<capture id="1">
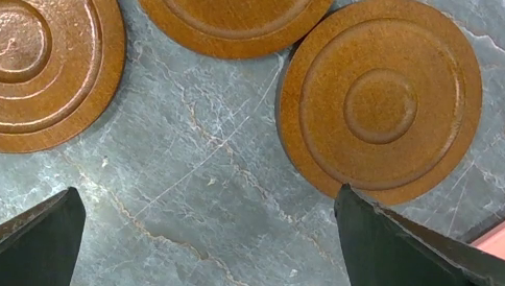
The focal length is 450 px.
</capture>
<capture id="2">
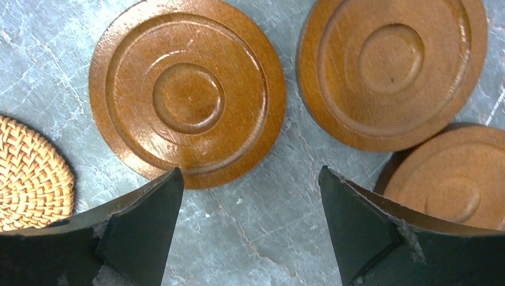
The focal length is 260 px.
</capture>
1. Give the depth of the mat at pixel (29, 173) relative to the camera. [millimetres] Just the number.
158
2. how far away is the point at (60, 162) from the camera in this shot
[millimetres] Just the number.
159
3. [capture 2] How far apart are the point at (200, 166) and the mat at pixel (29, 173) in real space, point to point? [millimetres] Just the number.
103
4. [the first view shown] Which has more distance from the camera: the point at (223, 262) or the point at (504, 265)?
point at (223, 262)
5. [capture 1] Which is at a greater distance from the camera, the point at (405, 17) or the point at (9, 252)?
point at (405, 17)
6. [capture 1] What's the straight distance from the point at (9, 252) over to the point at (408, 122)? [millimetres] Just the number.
210
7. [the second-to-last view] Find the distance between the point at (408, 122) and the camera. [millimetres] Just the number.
249
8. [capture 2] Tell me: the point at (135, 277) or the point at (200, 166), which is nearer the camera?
point at (135, 277)
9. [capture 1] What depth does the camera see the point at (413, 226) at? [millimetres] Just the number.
110
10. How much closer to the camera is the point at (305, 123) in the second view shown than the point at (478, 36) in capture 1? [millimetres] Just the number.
88
